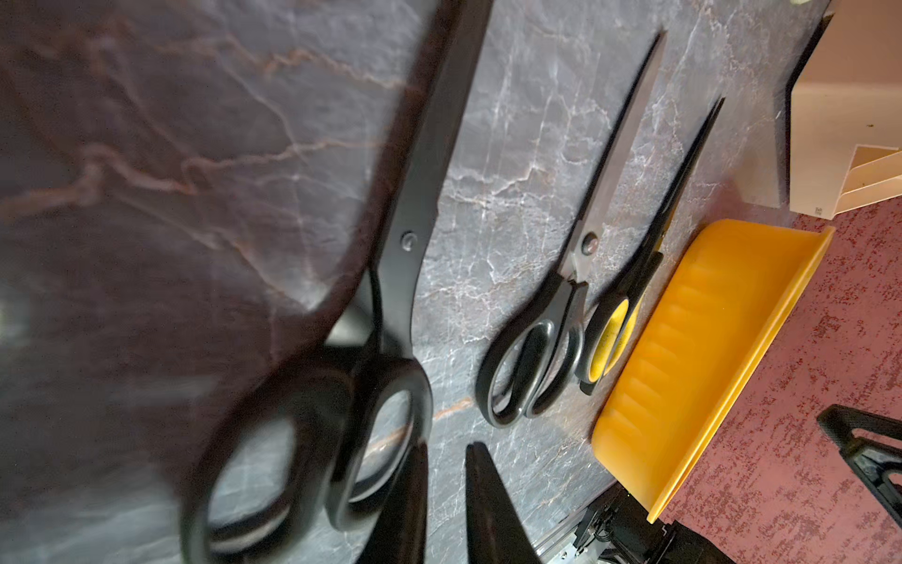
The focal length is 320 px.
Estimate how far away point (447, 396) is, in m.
0.134
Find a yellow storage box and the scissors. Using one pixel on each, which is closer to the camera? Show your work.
Yellow storage box: pixel (747, 267), depth ~ 21.4 cm
Scissors: pixel (327, 390), depth ~ 8.4 cm
Comparison: 8.4 < 21.4
Answer: scissors
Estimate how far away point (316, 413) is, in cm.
8.6
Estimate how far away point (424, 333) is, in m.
0.110
